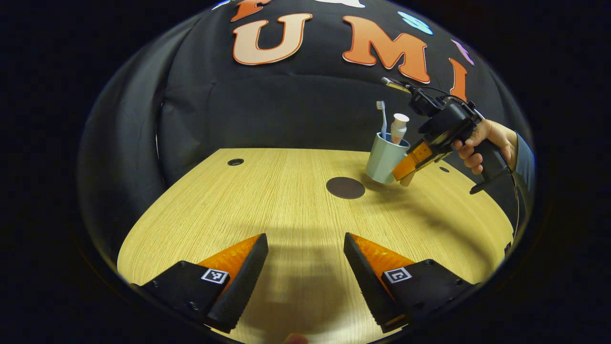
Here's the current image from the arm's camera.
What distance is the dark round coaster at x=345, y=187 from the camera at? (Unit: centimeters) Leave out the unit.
37.3
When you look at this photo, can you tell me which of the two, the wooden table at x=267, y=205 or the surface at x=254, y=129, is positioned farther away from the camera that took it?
surface at x=254, y=129
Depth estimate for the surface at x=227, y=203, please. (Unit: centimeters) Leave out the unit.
30.7
